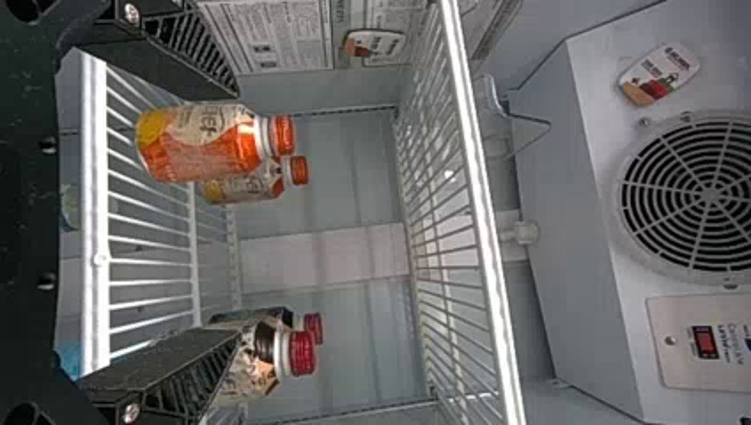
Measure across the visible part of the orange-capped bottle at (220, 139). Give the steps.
Actual size: about 13.0 cm
Opposite edges: (139, 149), (294, 131)
Size in pixels = sqrt((294 - 139)^2 + (149 - 131)^2) = 156 px
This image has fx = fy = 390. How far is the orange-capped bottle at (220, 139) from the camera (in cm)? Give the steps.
Depth = focal length * actual size / size in pixels = 390 * 13.0 / 156 = 32.5 cm
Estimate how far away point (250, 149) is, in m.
0.341
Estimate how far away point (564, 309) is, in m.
0.549
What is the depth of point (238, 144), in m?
0.330
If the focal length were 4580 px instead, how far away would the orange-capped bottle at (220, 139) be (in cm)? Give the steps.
Depth = focal length * actual size / size in pixels = 4580 * 13.0 / 156 = 381.7 cm
